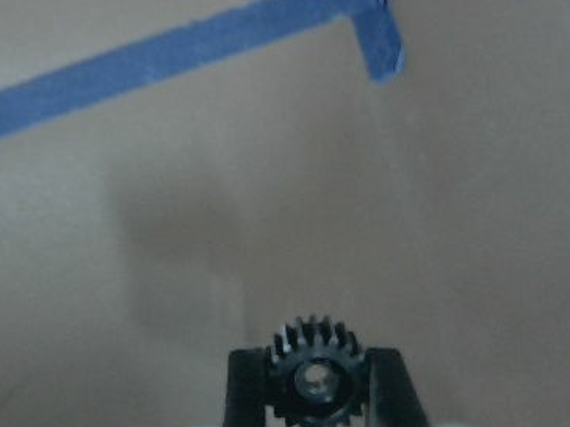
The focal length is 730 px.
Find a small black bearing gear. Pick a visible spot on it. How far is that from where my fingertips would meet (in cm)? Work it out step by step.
Where the fingertips would meet: at (314, 394), depth ≈ 16.0 cm
Small black bearing gear: at (318, 369), depth ≈ 14.5 cm
Forward = object depth - fingertip depth = 14.5 - 16.0 = -1.5 cm
Right of the fingertips ≈ 0.0 cm
Down from the fingertips ≈ -1.0 cm
Total distance = √(forward² + right² + down²) = √((-1.5)² + 0.0² + (-1.0)²) = 1.8 cm
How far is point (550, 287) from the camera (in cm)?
18.0
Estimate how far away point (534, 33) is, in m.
0.17
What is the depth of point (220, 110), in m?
0.17
